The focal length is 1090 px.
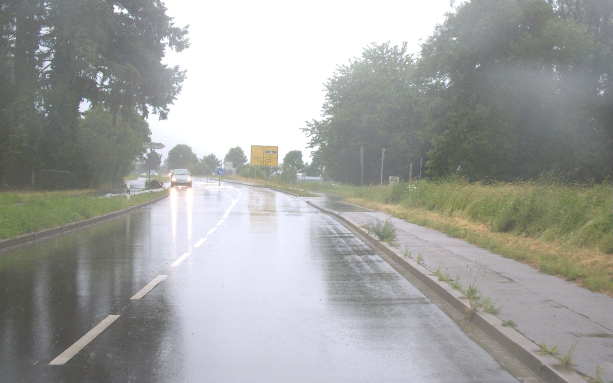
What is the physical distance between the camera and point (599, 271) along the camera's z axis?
15.5m

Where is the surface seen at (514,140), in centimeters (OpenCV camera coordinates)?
(1289, -285, 6705)

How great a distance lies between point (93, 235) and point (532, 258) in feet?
55.4

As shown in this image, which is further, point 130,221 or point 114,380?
point 130,221

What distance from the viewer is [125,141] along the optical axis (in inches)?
2529

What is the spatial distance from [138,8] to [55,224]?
33970mm

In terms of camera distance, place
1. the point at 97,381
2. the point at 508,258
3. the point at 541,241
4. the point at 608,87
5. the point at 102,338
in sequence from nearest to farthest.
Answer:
1. the point at 97,381
2. the point at 102,338
3. the point at 508,258
4. the point at 541,241
5. the point at 608,87

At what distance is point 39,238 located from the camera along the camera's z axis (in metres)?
23.5

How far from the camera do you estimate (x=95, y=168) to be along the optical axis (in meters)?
58.7

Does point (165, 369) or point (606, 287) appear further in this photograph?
point (606, 287)

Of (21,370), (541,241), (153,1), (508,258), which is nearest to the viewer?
(21,370)

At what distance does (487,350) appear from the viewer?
31.6 feet

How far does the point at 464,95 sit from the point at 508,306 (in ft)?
190

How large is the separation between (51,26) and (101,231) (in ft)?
110

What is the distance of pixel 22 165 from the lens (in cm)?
5799

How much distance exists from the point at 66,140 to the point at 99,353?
50.6 meters

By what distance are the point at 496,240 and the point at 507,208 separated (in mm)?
5141

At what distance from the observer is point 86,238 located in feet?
101

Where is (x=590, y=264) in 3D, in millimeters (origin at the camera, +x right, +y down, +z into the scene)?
(4269, 1136, 16351)

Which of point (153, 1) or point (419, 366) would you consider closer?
point (419, 366)

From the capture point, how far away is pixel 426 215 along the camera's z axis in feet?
107

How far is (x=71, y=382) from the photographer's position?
8.10 metres

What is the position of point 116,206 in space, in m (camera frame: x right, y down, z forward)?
(-6.30, 0.63, 36.58)
